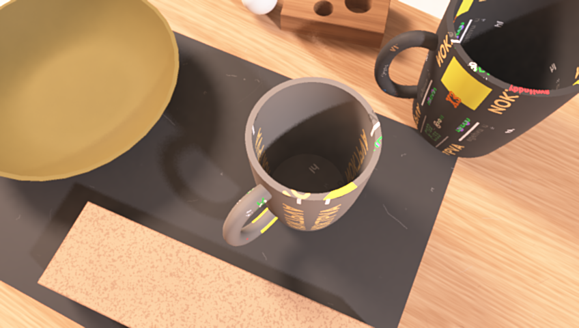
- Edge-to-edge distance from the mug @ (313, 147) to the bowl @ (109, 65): 7.7 cm
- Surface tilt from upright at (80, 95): 90°
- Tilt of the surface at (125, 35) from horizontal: 31°
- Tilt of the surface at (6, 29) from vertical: 43°
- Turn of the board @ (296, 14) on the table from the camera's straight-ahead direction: 76°
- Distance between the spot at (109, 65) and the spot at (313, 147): 18.2 cm
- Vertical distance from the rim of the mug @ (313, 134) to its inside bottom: 8.9 cm
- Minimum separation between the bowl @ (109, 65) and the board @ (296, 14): 8.7 cm
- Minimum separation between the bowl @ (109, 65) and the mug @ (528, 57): 14.0 cm
